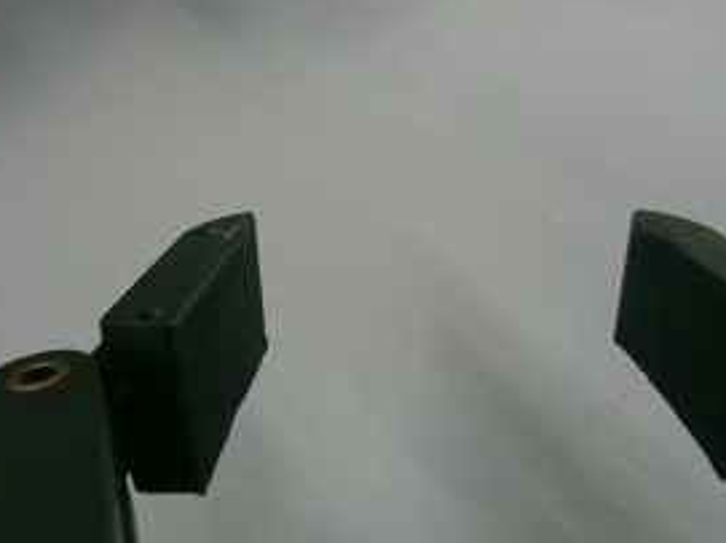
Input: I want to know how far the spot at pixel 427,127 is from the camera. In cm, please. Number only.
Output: 20.8
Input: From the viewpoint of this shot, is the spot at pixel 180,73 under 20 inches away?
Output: yes
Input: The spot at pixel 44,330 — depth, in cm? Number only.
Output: 19.5
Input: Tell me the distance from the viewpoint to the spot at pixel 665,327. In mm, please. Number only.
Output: 90
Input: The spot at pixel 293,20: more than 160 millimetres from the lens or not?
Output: yes
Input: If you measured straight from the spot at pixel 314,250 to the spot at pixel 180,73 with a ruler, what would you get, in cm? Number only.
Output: 12.4
